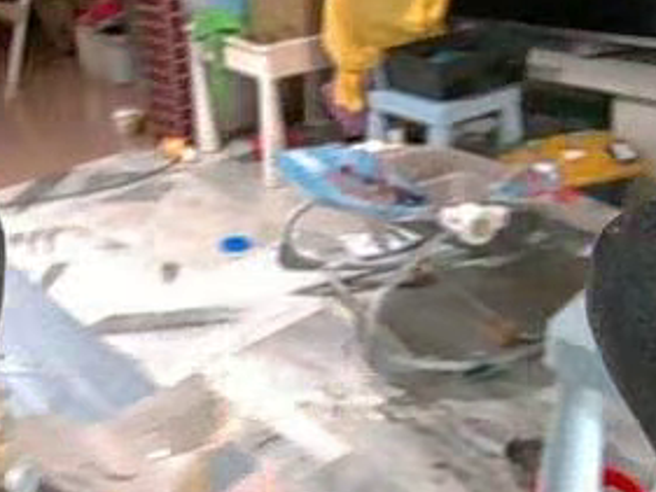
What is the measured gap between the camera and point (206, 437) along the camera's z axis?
38.3cm

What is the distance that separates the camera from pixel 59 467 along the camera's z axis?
36.6 centimetres

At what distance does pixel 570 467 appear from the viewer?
102.9cm

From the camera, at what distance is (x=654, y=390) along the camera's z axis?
9.8 centimetres

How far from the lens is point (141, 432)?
393 millimetres

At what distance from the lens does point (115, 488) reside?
0.36 metres

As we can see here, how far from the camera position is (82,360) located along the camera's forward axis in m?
0.47

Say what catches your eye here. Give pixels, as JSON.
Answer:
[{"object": "small stool", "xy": [447, 113]}]
